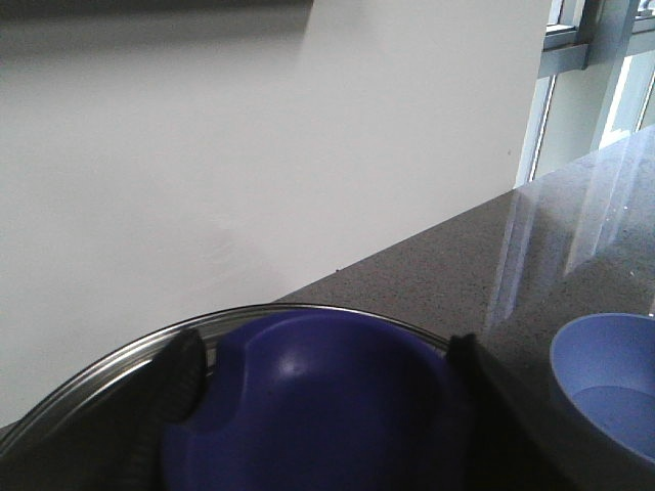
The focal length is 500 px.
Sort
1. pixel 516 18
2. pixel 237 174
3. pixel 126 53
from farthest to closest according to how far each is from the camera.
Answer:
pixel 516 18
pixel 237 174
pixel 126 53

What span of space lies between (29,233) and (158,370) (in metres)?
0.30

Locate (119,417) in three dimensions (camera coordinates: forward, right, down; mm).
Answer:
(72, -30, 27)

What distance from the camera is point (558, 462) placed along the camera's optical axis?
0.07 meters

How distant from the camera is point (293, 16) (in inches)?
15.73

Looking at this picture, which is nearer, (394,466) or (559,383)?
(394,466)

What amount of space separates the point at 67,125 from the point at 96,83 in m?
0.03

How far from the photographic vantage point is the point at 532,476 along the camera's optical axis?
70mm

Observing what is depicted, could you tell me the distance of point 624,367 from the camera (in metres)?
0.41

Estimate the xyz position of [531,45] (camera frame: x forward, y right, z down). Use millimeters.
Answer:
(638, 255, -225)

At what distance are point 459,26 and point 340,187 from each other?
214mm

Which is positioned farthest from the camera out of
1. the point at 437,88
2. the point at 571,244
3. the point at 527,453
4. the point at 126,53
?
the point at 571,244

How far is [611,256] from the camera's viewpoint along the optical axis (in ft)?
2.02

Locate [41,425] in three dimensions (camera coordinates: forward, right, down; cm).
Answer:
(19.2, -10.8, 7.6)

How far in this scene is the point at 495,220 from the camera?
0.68m

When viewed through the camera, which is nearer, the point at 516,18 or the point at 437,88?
the point at 437,88

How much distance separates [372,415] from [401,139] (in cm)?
47.0

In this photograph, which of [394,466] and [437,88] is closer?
[394,466]

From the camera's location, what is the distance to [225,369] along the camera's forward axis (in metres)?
0.10

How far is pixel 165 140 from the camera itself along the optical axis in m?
0.37

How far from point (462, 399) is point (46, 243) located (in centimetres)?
33.1

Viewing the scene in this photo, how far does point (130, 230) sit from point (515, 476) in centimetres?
35.3

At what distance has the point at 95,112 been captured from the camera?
33.0 cm
